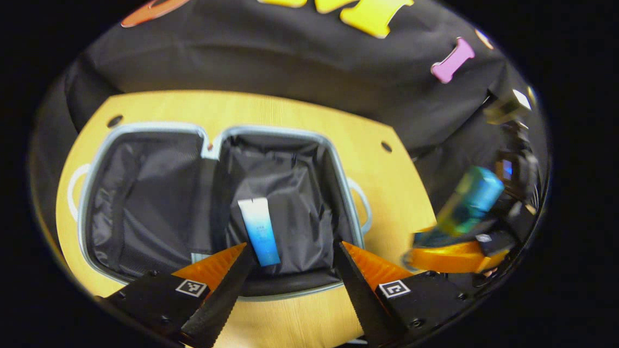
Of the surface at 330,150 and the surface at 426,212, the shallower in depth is the surface at 330,150.
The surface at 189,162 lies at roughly twenty-three centimetres from the camera.
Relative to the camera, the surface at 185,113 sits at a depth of thirty-three centimetres.
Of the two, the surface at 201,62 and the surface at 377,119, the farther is the surface at 377,119.
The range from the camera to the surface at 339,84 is forty-six centimetres.
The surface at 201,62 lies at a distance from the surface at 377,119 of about sixty-seven centimetres.
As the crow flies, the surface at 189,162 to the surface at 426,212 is seventy-one centimetres.
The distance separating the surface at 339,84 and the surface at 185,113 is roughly forty-five centimetres.
